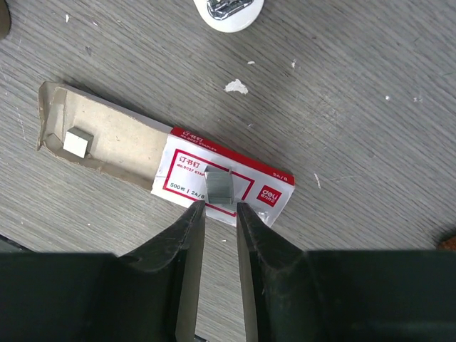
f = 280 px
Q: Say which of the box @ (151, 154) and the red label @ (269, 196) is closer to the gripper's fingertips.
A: Looks like the red label.
